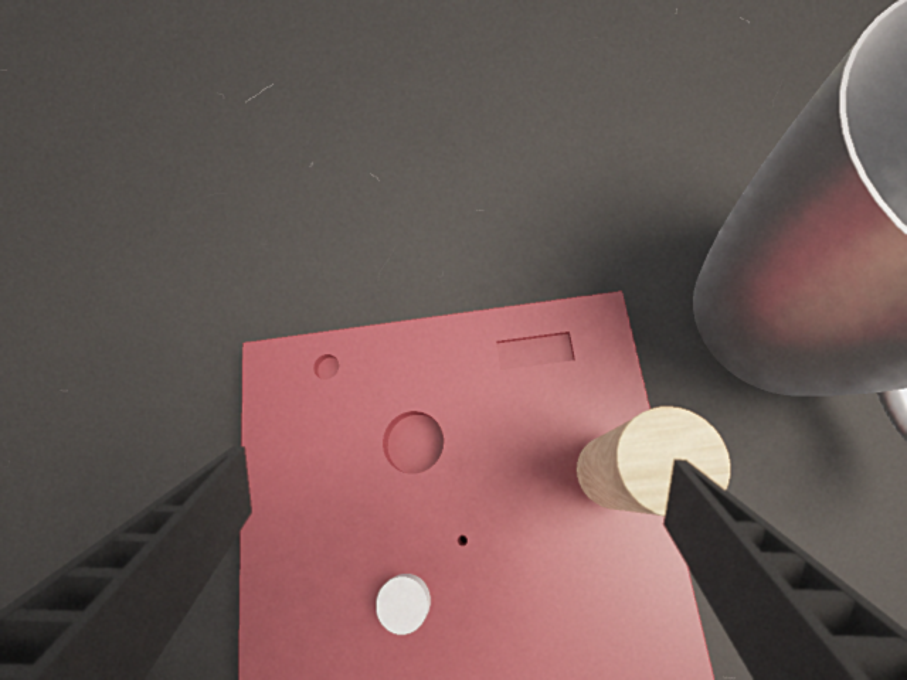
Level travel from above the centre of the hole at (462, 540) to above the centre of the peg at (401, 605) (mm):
30
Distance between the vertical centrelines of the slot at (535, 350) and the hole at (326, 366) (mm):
89
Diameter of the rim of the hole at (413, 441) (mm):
25
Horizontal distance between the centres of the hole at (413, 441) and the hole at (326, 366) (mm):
50
